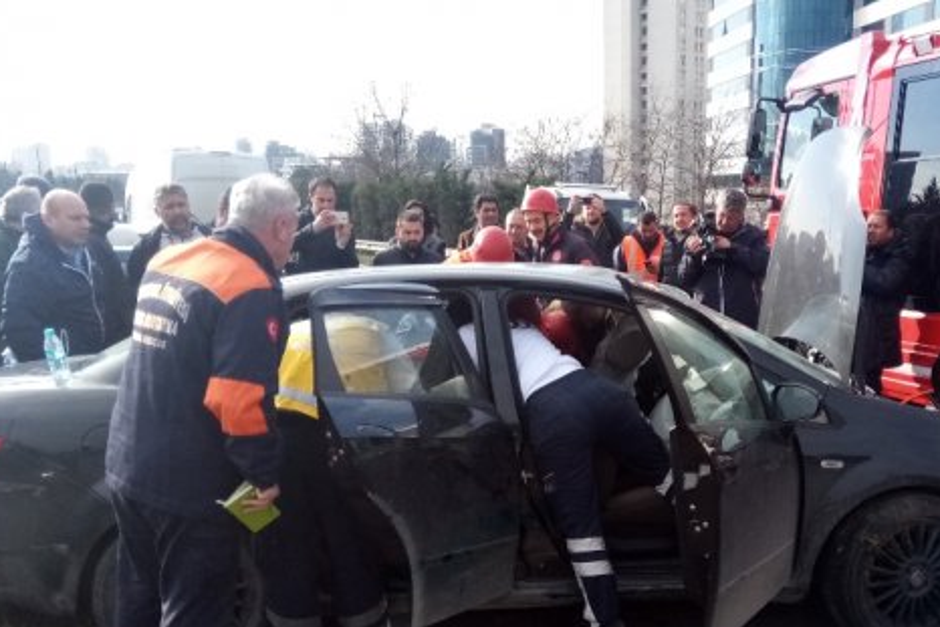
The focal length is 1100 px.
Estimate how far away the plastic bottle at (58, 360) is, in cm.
425.4
